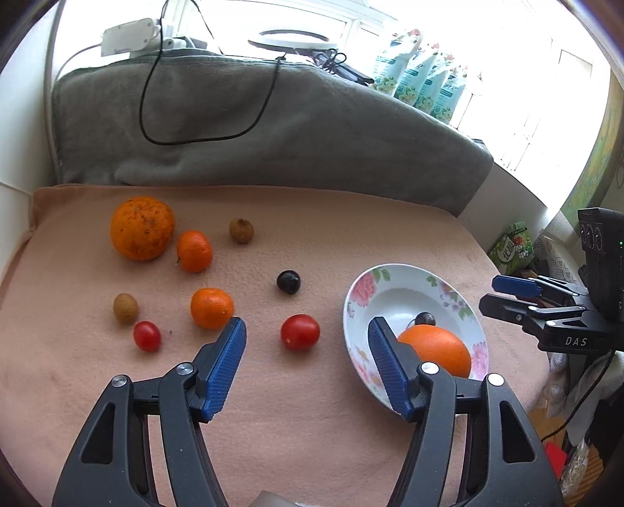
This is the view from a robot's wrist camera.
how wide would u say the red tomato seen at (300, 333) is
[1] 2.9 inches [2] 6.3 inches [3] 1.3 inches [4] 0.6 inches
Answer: [3]
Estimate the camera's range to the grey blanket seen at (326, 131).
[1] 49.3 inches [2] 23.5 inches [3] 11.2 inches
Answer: [3]
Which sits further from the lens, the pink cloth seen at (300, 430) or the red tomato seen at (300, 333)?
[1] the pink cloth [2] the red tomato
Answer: [2]
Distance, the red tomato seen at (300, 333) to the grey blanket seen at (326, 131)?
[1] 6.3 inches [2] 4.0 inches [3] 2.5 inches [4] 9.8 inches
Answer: [4]
